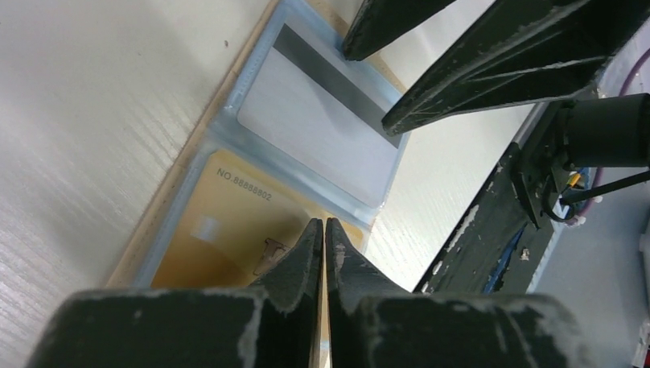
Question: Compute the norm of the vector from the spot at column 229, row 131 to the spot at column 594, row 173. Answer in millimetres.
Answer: 434 millimeters.

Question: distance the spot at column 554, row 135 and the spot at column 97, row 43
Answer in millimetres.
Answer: 344 millimeters.

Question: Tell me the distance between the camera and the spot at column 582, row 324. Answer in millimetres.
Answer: 393 millimeters.

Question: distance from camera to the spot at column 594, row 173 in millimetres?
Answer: 394 millimeters.

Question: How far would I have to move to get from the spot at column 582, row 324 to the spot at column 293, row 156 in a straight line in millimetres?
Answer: 429 millimeters.

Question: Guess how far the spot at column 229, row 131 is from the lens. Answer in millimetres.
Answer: 136 millimeters.

